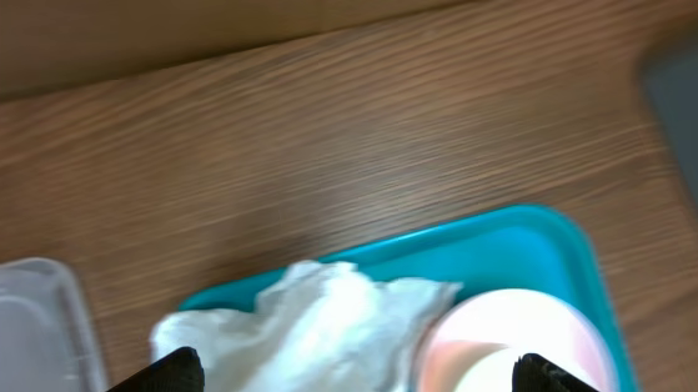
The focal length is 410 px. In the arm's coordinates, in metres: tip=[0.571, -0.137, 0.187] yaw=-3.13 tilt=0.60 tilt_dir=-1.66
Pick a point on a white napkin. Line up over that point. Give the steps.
White napkin: pixel (306, 360)
Spot straight below the gripper: (340, 315)
Error right in the image ≈ -0.020 m
Error up in the image ≈ -0.027 m
Image right, in the arm's axes = (cos(yaw), sin(yaw)) = (cos(-3.13), sin(-3.13)) = (-1.000, -0.012)
Image up, in the arm's axes = (-sin(yaw), cos(yaw)) = (0.012, -1.000)
Move = error right × image right + error up × image up = -0.020 × (-1.000, -0.012) + (-0.027) × (0.012, -1.000) = (0.020, 0.027) m
New position = tip + move = (0.571, -0.137) + (0.020, 0.027) = (0.591, -0.110) m
Distance to move = √(0.020² + 0.027²) = 0.034 m
Already lined up (within 0.02 m)? 0.034 ≥ 0.02, so no
